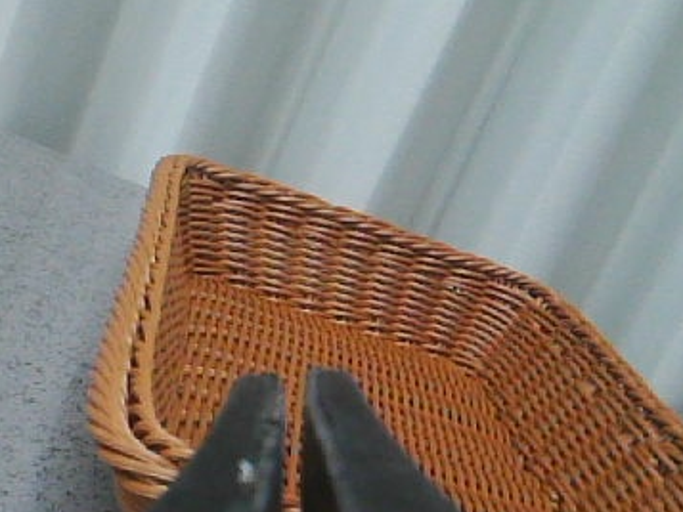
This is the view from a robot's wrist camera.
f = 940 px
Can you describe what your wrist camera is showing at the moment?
A woven, orange-brown basket with nothing visible inside it sits on a speckled grey surface. Behind it is a pale, ridged or draped backdrop, and my dark gripper fingers are at the bottom of the view.
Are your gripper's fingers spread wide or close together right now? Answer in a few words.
Nearly closed, close together.
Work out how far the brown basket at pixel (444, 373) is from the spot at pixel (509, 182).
0.232 meters
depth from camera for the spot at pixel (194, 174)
0.476 meters
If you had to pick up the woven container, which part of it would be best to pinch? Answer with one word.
Rim
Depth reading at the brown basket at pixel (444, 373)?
0.490 meters
